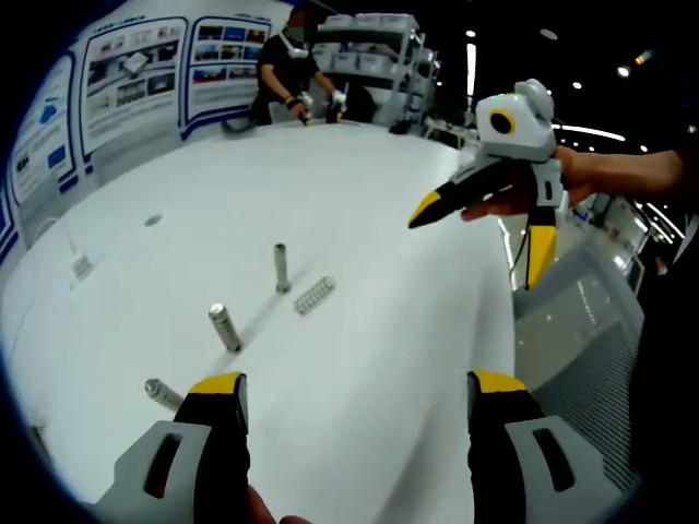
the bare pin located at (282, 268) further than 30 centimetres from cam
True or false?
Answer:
False.
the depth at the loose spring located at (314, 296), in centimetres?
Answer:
Approx. 23.6 centimetres.
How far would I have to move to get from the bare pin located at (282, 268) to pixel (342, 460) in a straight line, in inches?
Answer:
Approx. 7.1 inches.
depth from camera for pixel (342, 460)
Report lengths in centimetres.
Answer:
Approx. 12.8 centimetres.
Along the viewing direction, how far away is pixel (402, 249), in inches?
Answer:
Approx. 13.1 inches.
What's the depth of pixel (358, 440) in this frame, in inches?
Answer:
Approx. 5.6 inches.
